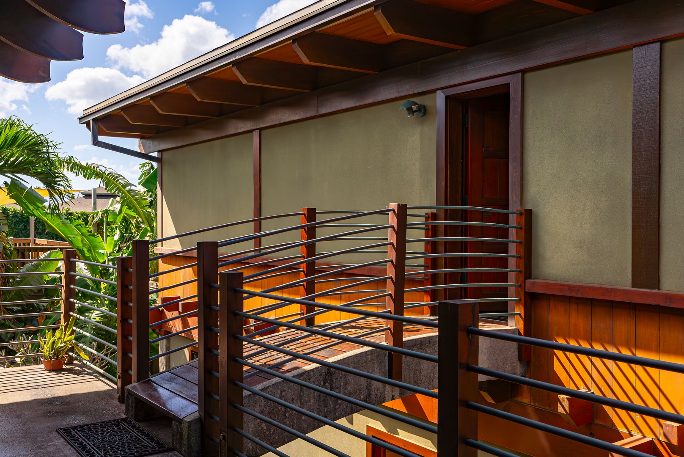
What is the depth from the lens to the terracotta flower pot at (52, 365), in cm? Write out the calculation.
Opposite edges: (42, 363), (63, 363)
Physical size across the view ≈ 21.6 cm
Apparent size = 63 - 42 = 21 px
Focal length ≈ 550 px
Depth = focal length × physical size / apparent size = 550 × 21.6 / 21 = 565.7 cm
